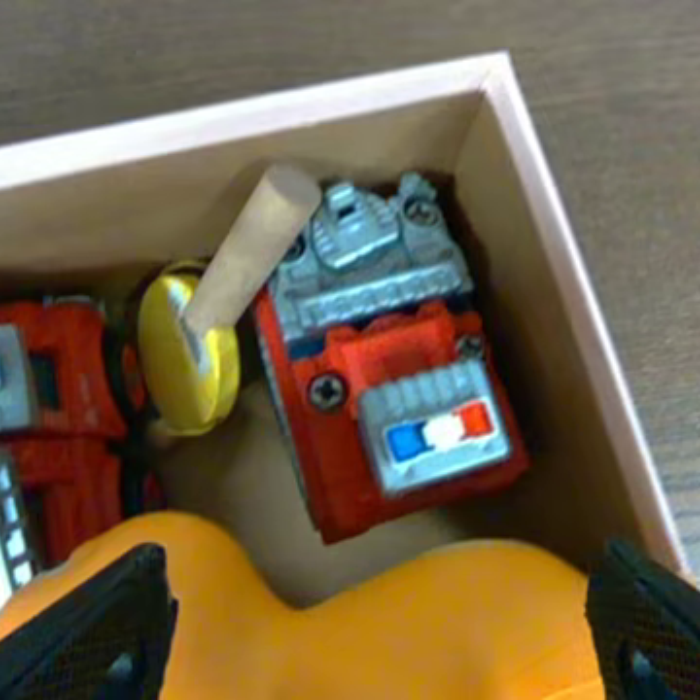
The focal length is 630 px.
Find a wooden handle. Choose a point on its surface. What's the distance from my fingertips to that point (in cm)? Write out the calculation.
Where the fingertips would meet: at (381, 575), depth ~ 9.5 cm
Wooden handle: at (282, 203), depth ~ 15.2 cm
Ahead = object depth - fingertip depth = 15.2 - 9.5 = 5.7 cm
Right of the fingertips ~ -2.4 cm
Down from the fingertips ~ -6.9 cm
Distance = sqrt(ahead**2 + right**2 + down**2) = sqrt(5.7**2 + (-2.4)**2 + (-6.9)**2) = 9.3 cm
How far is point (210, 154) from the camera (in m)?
0.150
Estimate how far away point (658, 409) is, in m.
0.241
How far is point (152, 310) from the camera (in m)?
0.202
